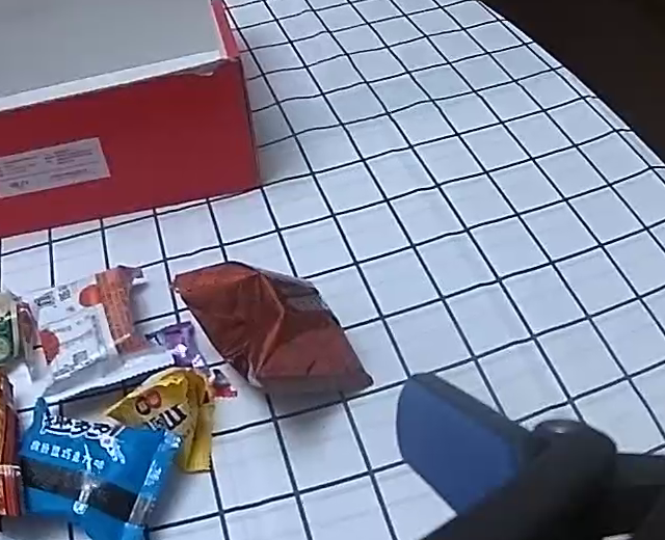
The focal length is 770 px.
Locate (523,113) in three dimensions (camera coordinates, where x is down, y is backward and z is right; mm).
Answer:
(-116, -578, 150)

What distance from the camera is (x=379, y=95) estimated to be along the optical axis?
60.7 cm

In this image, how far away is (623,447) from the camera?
37.7 cm

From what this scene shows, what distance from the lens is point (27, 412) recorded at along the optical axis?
41.2 centimetres

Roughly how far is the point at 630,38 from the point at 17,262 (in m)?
2.003

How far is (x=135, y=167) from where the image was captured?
49.8 centimetres

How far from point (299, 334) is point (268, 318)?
0.69 inches

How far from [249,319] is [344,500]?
0.340 ft

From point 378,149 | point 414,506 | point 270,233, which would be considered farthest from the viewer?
point 378,149

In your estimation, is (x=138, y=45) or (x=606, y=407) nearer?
(x=606, y=407)

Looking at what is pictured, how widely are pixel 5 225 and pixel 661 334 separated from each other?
437 mm

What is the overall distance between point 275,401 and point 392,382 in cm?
6.4

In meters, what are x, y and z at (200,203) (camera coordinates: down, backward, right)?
(-0.046, -0.530, -0.092)

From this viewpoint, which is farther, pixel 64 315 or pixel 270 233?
pixel 270 233

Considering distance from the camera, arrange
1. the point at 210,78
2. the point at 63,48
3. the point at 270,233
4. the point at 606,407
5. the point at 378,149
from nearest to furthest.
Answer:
the point at 606,407 < the point at 210,78 < the point at 270,233 < the point at 378,149 < the point at 63,48

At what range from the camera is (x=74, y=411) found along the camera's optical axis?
0.414 m

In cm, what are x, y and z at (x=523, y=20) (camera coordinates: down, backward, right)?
(-71.3, -216.4, 58.9)

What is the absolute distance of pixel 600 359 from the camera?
0.417 m

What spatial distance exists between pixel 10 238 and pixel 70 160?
0.084 meters

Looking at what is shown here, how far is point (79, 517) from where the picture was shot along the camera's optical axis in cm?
34.5

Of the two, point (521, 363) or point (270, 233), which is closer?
point (521, 363)

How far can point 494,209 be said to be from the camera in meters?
0.506

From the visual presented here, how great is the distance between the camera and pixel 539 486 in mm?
83
